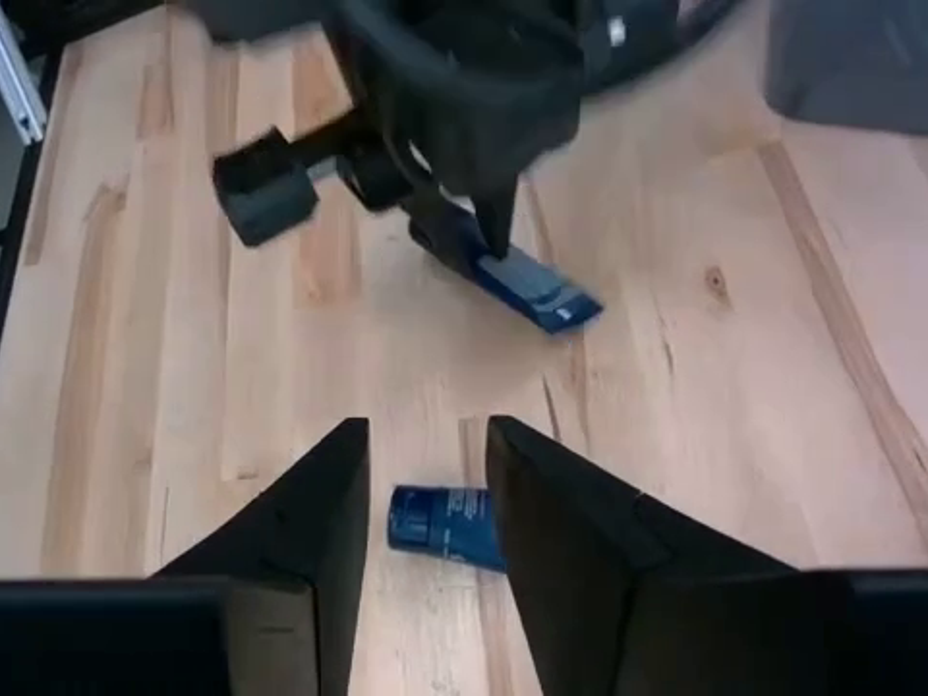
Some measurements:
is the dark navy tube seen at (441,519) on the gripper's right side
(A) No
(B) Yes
B
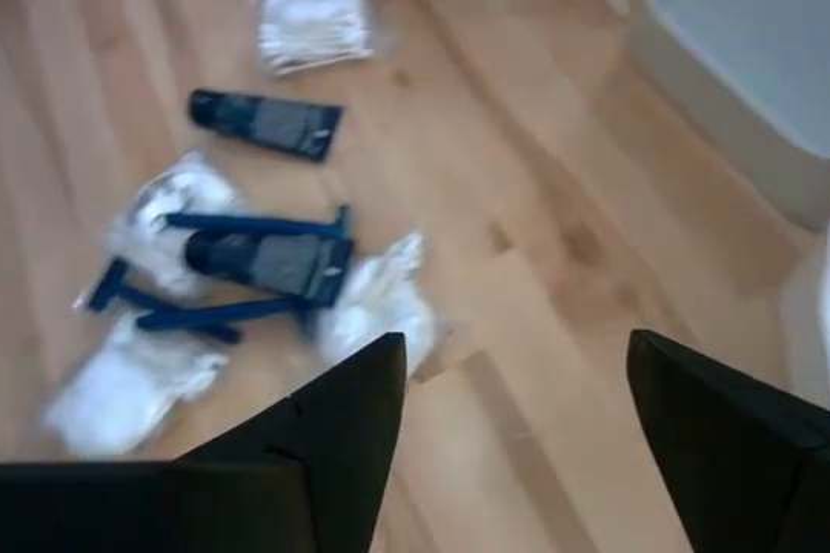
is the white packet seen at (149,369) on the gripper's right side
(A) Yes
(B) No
B
